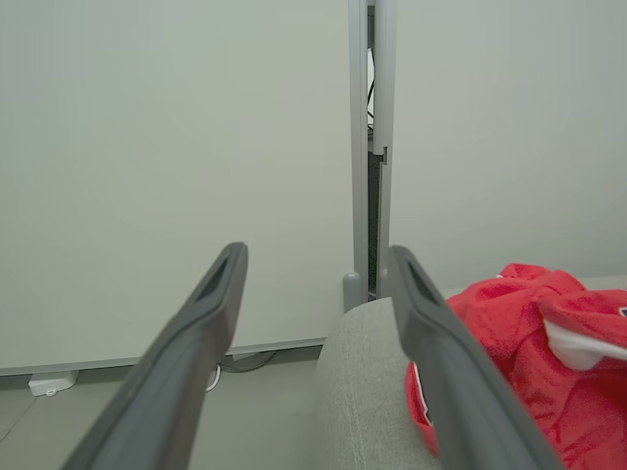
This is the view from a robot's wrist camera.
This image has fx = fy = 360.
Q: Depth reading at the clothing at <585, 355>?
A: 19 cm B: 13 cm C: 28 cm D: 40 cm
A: A
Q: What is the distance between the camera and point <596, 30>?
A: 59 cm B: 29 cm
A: A
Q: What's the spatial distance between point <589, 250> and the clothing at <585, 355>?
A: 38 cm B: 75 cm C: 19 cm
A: B
